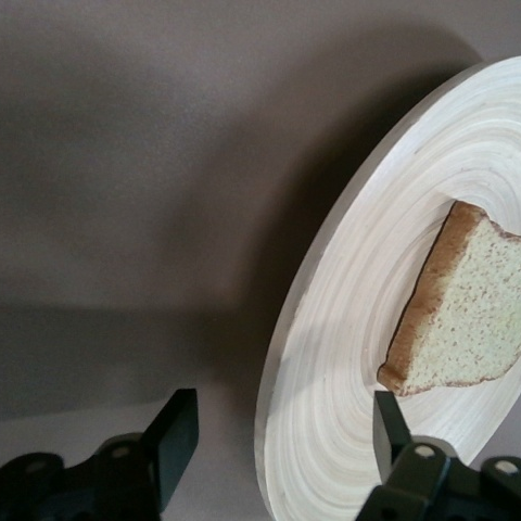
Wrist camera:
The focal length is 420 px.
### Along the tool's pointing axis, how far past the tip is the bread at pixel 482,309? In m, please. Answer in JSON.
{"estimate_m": 0.116}

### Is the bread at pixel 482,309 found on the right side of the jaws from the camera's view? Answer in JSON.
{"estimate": true}

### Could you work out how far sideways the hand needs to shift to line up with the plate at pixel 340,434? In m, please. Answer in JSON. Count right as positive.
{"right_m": 0.027}

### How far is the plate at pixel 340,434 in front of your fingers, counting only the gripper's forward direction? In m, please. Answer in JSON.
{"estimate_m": 0.075}

